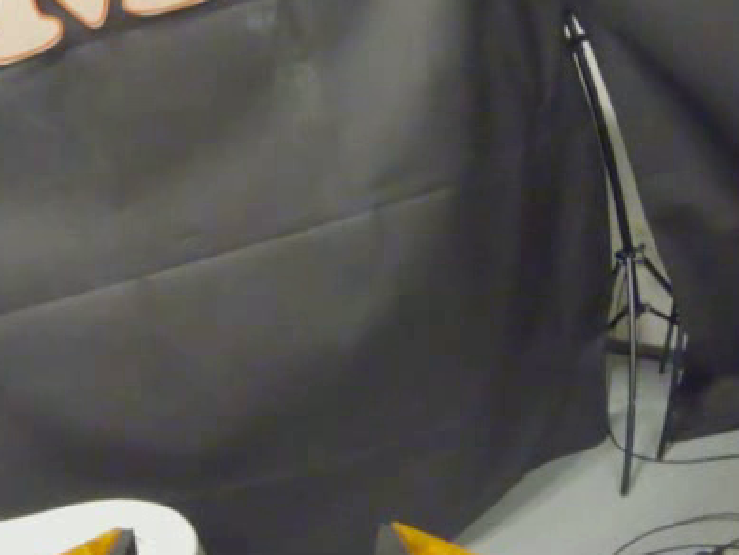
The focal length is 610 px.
**The spot at pixel x=257, y=16 and the spot at pixel x=593, y=42: which one is nearer to the camera?
Options: the spot at pixel x=593, y=42 | the spot at pixel x=257, y=16**
the spot at pixel x=257, y=16

**distance camera the spot at pixel x=246, y=451
Options: 780 mm | 420 mm**
780 mm

**How far does the spot at pixel x=416, y=287 lie from the point of view of this shot?
Options: 813 mm | 1581 mm**
813 mm

**Estimate the distance between the camera and the spot at pixel x=572, y=536.
Options: 786 mm | 1614 mm**
786 mm

**I'd like the distance from the camera to the spot at pixel x=327, y=73.
Options: 761 mm | 353 mm**
761 mm

**Less than 400 mm between the lens and the spot at pixel x=363, y=381?
Options: No | Yes**
No

